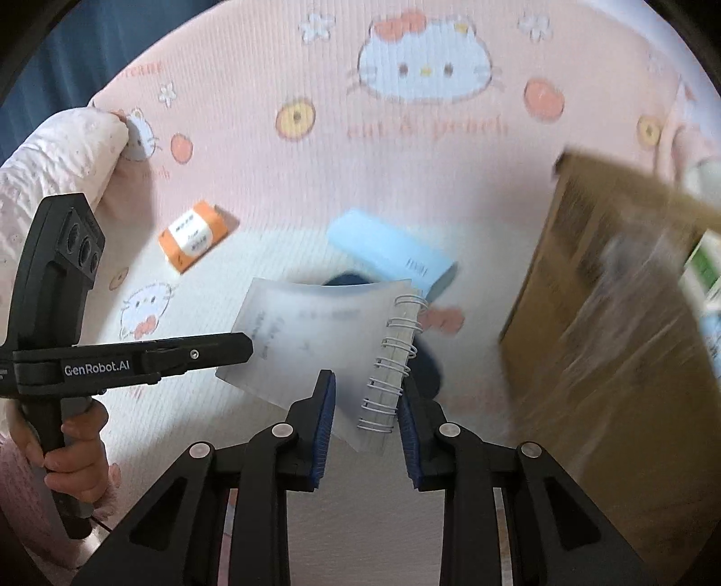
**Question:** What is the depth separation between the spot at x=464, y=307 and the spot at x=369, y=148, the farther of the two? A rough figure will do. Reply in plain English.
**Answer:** My estimate is 0.05 metres.

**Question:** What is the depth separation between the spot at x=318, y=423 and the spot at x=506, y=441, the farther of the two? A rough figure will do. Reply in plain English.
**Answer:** My estimate is 0.09 metres.

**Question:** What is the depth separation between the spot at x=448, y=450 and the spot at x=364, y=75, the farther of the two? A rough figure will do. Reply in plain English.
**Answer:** My estimate is 0.19 metres.

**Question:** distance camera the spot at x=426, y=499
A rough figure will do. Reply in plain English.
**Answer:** Maybe 0.16 metres.

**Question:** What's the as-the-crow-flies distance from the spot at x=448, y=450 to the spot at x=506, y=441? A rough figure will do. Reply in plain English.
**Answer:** ~0.15 metres

